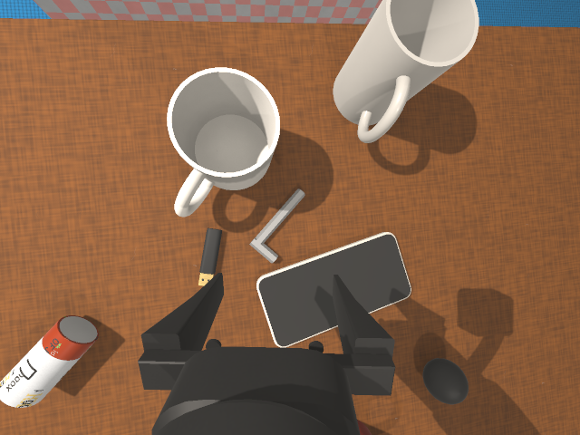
Input: Depth reading at the battery at (48,362)?
Output: About 0.197 m
Input: So how far away from us is the ball at (445,381) in this picture?
Output: About 0.246 m
Input: Calculate the distance from the phone at (310,287) to the USB stick at (209,256).
Output: About 0.102 m
Input: Roughly how far is the hex key at (274,226) from the ball at (445,381) in the actual scene?
Output: About 0.221 m
